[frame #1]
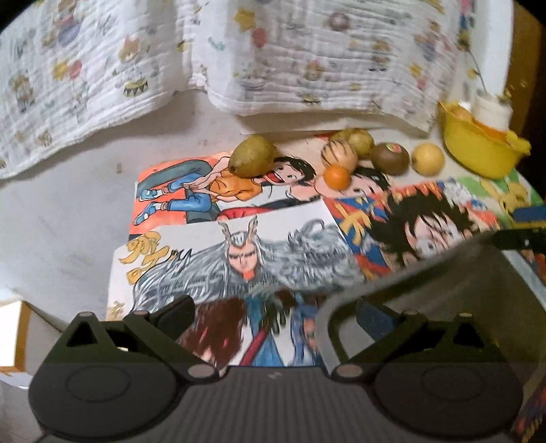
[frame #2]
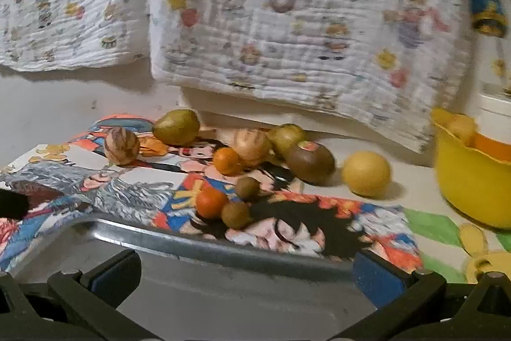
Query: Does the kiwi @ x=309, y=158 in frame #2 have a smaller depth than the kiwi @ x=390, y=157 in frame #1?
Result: No.
